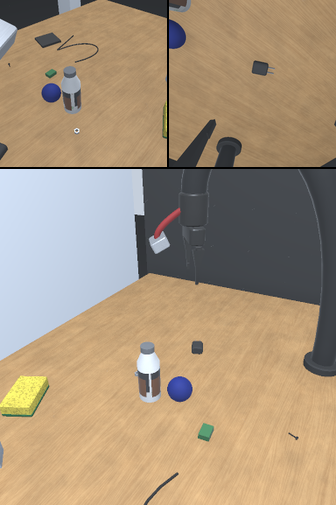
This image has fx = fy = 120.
The scene depth at the surface at column 198, row 39 is 28.8 cm.
Of the two, the plug @ column 261, row 68 and the surface at column 257, row 109, the one nearest the camera is the plug @ column 261, row 68.
Along the camera's viewing axis, the surface at column 307, row 61 is 28.8 cm out.
The surface at column 314, row 66 sits deeper in the scene than the surface at column 316, row 14, by 4.6 cm.
Of the surface at column 204, row 56 and the surface at column 252, row 10, nearest the camera position is the surface at column 252, row 10.
